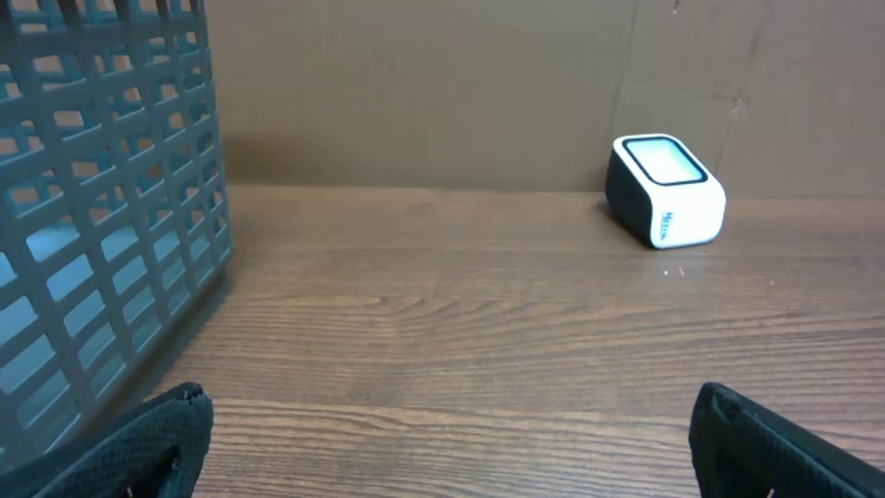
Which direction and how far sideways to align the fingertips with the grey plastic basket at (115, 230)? 18 cm to the left
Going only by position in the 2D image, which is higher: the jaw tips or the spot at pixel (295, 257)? the spot at pixel (295, 257)
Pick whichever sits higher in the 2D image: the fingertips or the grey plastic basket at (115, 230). the grey plastic basket at (115, 230)
